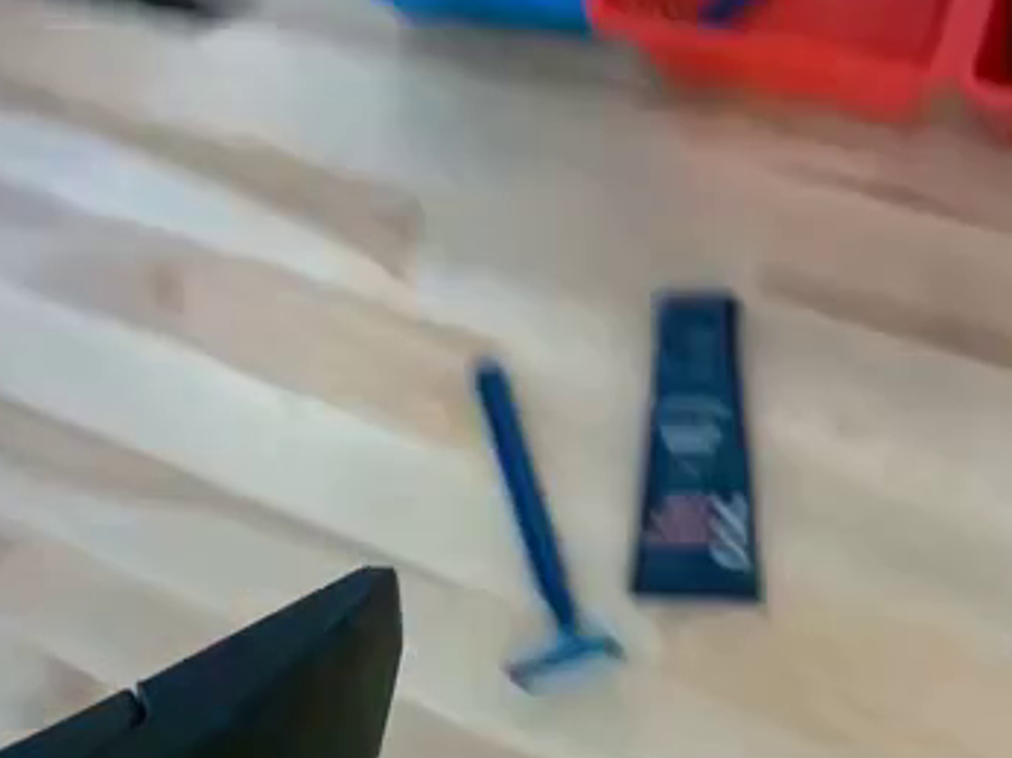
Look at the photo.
**Which side of the image centre has room free of the dark flat sachet at pixel (695, 447), right or left?**
Left.

**To move the dark flat sachet at pixel (695, 447) off the picture by the shortest route, should it be slid right or left?**
Right.

